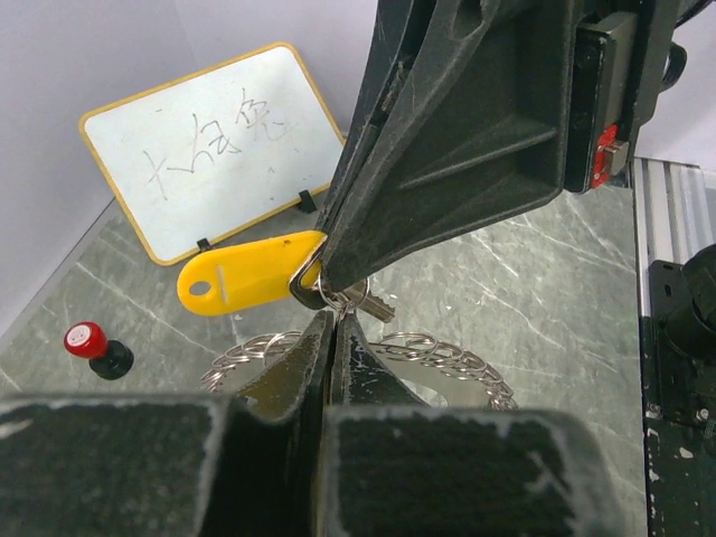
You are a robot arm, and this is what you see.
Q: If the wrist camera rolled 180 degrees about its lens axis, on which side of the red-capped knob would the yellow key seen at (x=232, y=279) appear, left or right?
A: left
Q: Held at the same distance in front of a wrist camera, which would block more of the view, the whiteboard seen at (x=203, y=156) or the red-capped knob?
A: the whiteboard
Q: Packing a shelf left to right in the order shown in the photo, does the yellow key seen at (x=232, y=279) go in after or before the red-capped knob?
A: after
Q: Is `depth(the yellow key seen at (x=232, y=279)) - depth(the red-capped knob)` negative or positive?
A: negative
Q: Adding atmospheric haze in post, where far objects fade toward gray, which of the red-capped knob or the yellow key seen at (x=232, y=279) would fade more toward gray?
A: the red-capped knob
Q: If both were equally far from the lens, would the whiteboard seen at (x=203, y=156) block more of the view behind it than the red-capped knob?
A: yes
